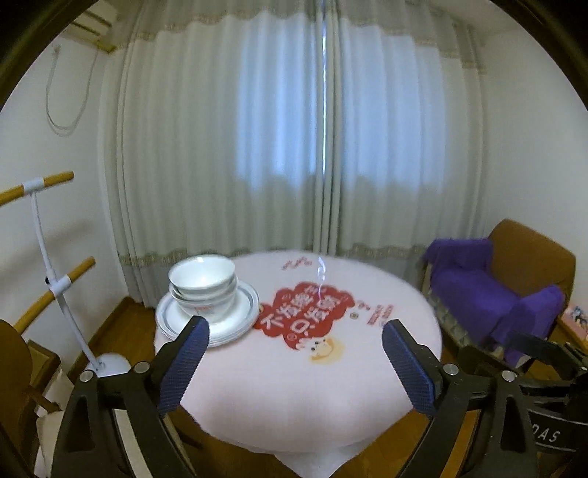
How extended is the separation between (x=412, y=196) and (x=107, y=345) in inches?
83.14

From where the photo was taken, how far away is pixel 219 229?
1.288m

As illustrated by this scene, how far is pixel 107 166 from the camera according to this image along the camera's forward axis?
99.5cm

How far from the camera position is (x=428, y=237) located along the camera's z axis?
134.1 cm

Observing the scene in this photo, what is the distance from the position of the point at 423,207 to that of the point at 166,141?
1551mm

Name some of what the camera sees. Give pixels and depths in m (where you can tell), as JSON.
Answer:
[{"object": "red printed motif", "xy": [307, 313], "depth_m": 0.471}, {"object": "round table", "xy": [294, 385], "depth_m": 0.310}, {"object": "purple throw", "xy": [493, 294]}]

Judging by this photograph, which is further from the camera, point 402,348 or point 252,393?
point 252,393

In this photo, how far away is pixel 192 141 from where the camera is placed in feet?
3.462

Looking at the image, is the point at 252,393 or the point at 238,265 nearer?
the point at 252,393

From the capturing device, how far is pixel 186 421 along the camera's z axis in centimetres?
79.6

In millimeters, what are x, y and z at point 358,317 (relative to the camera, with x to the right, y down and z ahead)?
(142, 115, 454)

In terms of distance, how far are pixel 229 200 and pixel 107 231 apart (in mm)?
894

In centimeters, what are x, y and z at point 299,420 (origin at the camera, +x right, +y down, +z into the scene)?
(1.4, 20.9, 25.7)

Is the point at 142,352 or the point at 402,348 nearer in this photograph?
the point at 402,348

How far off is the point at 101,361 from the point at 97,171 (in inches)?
44.94

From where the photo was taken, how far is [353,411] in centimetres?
26.3

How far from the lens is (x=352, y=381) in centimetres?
31.1

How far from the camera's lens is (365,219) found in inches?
50.92
